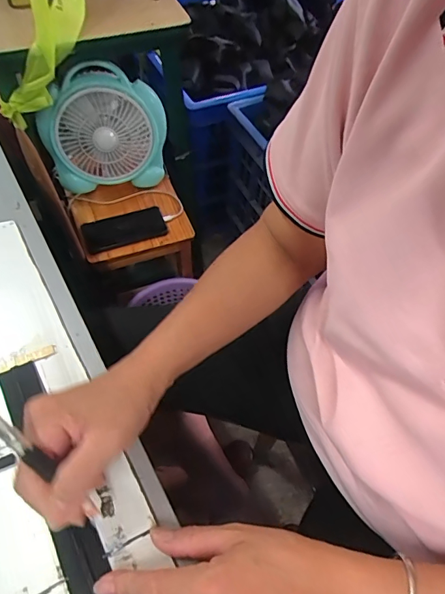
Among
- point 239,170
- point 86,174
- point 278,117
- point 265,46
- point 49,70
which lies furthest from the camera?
point 265,46

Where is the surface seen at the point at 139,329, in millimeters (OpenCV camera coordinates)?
(-117, 46, 607)

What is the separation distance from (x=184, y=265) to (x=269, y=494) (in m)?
0.588

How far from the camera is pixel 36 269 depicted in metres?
0.454

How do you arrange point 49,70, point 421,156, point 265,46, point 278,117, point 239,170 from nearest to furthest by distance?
point 421,156 < point 49,70 < point 278,117 < point 239,170 < point 265,46

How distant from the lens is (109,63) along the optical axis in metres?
0.786

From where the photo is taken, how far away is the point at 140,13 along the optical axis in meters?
0.731

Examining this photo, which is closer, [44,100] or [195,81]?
[44,100]

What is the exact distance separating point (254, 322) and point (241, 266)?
0.058 meters

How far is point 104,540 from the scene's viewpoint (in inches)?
12.65

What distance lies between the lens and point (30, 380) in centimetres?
39.4

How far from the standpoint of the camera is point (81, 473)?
0.869 feet

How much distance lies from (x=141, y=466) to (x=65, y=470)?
0.348ft

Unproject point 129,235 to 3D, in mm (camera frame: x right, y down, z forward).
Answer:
(-231, -151, 1072)

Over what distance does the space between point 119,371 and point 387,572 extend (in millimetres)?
239

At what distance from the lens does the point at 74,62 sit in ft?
2.405

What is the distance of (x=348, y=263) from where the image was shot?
27.2 cm

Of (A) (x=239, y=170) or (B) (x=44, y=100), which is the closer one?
(B) (x=44, y=100)

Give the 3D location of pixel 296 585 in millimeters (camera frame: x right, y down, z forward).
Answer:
(49, 193, 280)

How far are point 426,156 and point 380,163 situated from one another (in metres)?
0.027

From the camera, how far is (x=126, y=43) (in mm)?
726

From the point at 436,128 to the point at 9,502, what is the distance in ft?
1.251
